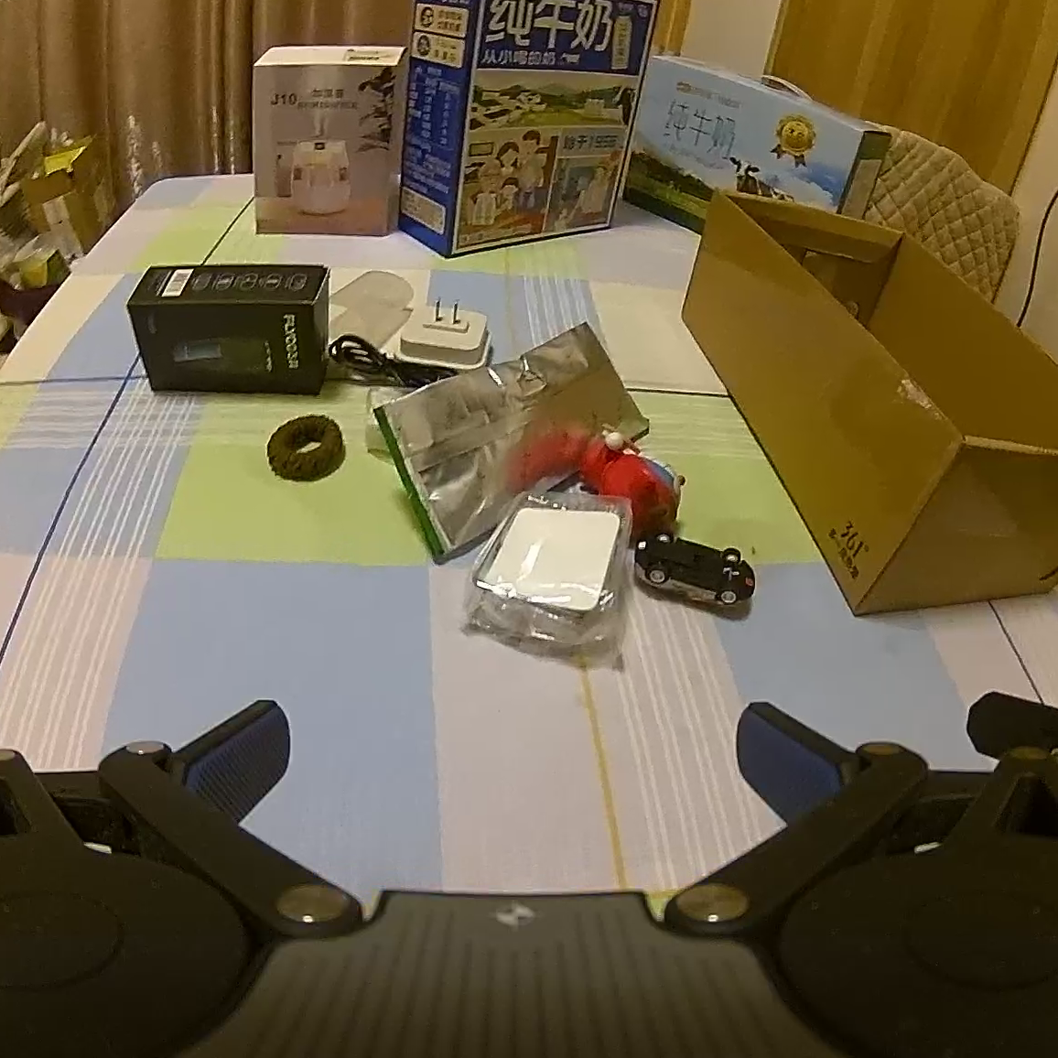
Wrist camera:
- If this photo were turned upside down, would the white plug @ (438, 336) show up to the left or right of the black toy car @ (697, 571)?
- Right.
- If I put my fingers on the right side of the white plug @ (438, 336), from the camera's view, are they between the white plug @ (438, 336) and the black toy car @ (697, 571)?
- Yes.
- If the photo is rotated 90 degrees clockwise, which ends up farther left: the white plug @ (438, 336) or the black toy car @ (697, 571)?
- The black toy car.
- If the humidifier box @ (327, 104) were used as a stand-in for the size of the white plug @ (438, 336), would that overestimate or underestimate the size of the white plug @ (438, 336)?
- Overestimate.
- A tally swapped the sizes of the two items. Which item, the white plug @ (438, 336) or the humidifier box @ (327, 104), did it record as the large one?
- The white plug.
